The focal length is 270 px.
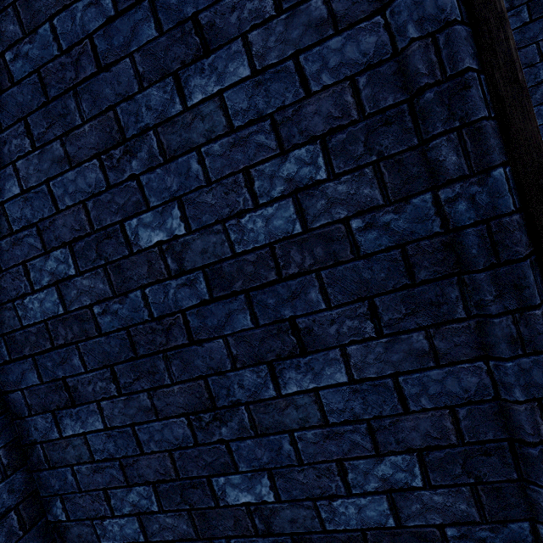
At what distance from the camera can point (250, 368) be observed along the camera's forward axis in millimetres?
1401

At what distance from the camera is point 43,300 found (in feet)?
5.43

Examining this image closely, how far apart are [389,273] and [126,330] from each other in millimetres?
1428

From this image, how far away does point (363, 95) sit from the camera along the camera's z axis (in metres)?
1.15

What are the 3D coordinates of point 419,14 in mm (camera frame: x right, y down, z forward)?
(569, -987, 1044)

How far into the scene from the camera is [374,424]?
50.8 inches

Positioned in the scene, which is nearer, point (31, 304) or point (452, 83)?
point (452, 83)

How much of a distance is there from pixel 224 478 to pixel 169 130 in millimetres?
1883

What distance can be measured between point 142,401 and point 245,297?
91 centimetres

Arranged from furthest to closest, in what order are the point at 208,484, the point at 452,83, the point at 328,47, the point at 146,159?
1. the point at 208,484
2. the point at 146,159
3. the point at 328,47
4. the point at 452,83

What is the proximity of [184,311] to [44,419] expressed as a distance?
129cm

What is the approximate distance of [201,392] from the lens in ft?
4.86

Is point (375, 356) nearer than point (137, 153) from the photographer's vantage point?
Yes

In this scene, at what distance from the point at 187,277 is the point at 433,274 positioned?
117 cm

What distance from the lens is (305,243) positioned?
4.17 ft

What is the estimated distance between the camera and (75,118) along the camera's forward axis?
4.83ft

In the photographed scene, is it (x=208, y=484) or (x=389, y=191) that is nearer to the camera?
(x=389, y=191)

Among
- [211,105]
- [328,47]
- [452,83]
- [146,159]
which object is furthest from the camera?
[146,159]

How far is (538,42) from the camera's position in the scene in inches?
101

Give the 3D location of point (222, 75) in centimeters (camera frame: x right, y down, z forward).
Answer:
(-23, -92, 127)

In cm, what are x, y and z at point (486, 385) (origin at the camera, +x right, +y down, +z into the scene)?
(92, 49, 117)

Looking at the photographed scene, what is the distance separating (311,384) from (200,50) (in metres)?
1.69

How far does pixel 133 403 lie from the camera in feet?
5.22
